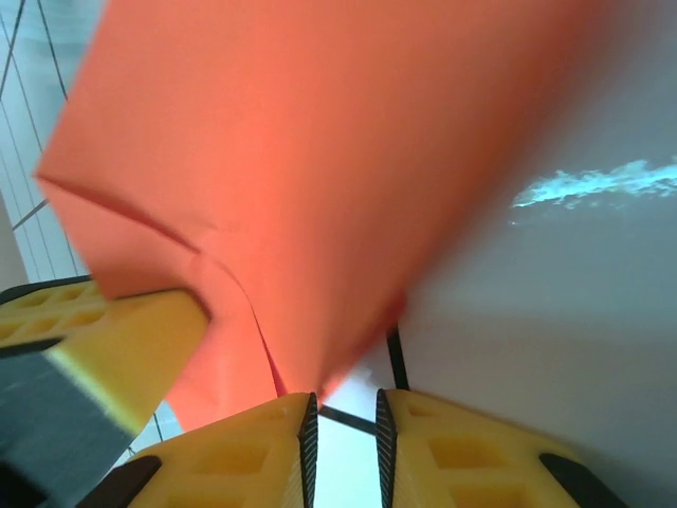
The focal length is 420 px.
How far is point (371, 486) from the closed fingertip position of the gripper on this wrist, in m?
0.030

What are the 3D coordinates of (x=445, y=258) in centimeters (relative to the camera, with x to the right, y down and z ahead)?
(1.9, 0.0, 7.5)

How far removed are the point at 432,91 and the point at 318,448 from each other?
102 mm

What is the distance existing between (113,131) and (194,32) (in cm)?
3.6

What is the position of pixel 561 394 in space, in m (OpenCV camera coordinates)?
(0.036, 0.022, 0.066)

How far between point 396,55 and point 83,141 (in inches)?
3.53

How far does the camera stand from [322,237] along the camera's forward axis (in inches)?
3.49

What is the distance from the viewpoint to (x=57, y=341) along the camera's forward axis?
0.351 feet

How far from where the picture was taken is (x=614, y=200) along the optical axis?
0.055m

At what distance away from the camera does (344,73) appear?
0.233 feet

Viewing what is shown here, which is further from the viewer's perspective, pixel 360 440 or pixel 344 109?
pixel 360 440

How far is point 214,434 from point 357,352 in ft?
0.118

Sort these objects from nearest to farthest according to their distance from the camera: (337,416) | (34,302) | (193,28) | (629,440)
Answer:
1. (629,440)
2. (193,28)
3. (337,416)
4. (34,302)

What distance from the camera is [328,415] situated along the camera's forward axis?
0.115 metres

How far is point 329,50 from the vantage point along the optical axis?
0.233 ft

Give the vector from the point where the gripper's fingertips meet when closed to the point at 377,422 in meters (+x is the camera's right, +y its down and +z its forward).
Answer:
(0.007, 0.003, 0.001)

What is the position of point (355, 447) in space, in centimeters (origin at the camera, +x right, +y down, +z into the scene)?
(0.5, 4.9, 10.9)

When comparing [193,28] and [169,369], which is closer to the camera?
[193,28]

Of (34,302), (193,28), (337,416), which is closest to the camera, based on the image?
(193,28)

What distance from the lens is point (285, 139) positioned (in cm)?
8.5

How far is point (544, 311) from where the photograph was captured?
0.213 ft

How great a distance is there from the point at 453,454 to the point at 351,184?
0.167 feet

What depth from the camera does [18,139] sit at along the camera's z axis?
34.7 cm

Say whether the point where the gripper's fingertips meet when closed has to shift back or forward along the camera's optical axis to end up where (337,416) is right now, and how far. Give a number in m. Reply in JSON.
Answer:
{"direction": "forward", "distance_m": 0.019}

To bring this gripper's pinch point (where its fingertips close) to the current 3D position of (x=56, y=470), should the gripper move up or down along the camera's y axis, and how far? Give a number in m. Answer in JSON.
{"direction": "down", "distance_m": 0.024}

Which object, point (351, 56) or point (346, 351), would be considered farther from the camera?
point (346, 351)

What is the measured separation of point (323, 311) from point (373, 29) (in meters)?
0.058
